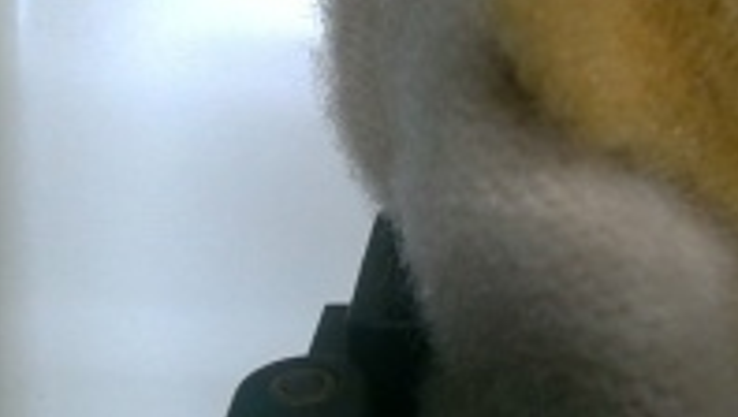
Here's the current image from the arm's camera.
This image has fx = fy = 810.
What depth does the camera see the toy at <702, 109> at, in centimetres? Reply in plain English.
Estimated at 6.4 centimetres.

The spot at <482, 348> is it farther from camera than the spot at <98, 407>? Write 1 for yes and 0 for no.
0

Guess how far the spot at <322, 173> is from the lens. Measure in centimetres. Reply in plain English.
25.7 centimetres, roughly.

Quick one: the spot at <460, 329> or the spot at <177, 292>, which is farther out from the camera? Reply in plain English.
The spot at <177, 292> is deeper.

